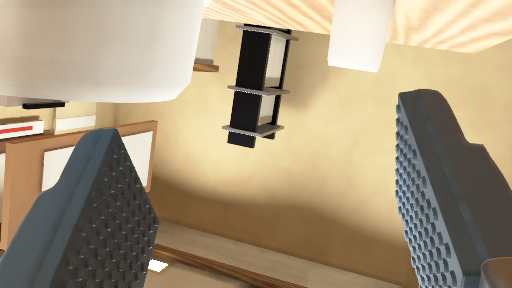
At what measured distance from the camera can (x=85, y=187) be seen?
0.11 meters

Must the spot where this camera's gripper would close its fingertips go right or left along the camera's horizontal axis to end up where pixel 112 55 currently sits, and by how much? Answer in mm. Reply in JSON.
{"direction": "left", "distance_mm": 29}

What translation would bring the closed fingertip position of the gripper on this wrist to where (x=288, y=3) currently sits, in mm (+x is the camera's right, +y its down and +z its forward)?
(62, -283, 809)

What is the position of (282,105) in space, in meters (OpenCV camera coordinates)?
(0.285, -0.415, 5.133)

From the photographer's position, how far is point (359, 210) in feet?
16.46

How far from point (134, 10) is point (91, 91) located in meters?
0.02

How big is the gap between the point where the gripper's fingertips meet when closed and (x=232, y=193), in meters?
5.35

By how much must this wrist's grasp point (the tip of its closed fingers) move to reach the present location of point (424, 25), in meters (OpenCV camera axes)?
(0.337, -0.244, 0.828)

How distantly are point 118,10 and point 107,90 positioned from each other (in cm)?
1.5

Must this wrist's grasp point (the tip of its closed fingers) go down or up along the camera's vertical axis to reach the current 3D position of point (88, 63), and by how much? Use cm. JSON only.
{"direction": "up", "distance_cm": 2.0}

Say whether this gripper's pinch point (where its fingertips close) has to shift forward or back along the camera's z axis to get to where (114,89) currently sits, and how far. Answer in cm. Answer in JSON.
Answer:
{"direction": "back", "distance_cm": 4.0}

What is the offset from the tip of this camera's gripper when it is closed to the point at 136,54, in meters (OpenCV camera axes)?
(-0.025, -0.023, -0.039)

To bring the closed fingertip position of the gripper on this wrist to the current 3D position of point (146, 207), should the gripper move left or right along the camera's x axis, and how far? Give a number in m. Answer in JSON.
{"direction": "left", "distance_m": 0.034}

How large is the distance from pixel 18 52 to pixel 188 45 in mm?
38

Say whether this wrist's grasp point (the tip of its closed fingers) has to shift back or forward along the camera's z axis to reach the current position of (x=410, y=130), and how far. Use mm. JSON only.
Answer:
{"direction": "back", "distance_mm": 27}

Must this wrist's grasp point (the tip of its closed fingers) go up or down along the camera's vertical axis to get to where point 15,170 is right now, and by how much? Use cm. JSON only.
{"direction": "down", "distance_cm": 11.2}

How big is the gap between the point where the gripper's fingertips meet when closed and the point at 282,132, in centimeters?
505.0

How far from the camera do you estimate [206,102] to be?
5.41 metres

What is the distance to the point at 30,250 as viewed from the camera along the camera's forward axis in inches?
3.68

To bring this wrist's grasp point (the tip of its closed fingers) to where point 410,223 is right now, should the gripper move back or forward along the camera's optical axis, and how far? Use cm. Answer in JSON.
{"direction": "back", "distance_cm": 1.7}
